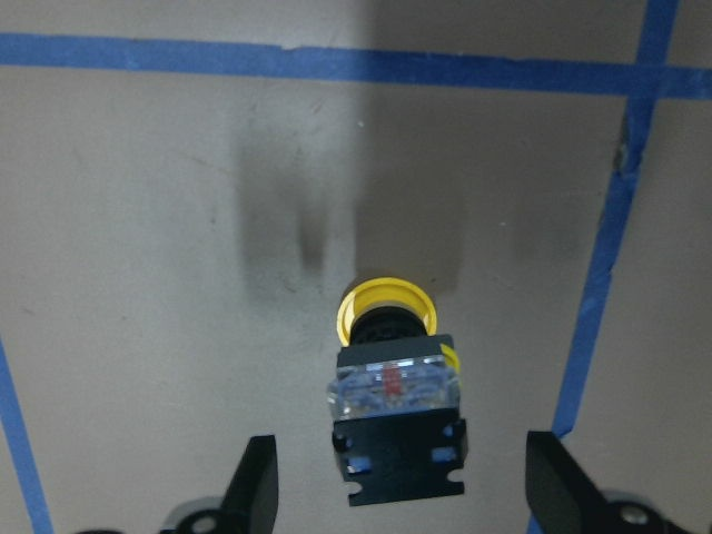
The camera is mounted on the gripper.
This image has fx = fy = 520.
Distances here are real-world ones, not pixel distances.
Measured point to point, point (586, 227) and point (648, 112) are 4.3 centimetres apart.
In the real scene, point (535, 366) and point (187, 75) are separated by 17.3 centimetres, point to point.
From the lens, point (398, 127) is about 17.6 centimetres away.
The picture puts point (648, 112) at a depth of 17.5 centimetres.
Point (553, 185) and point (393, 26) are 7.8 centimetres apart.
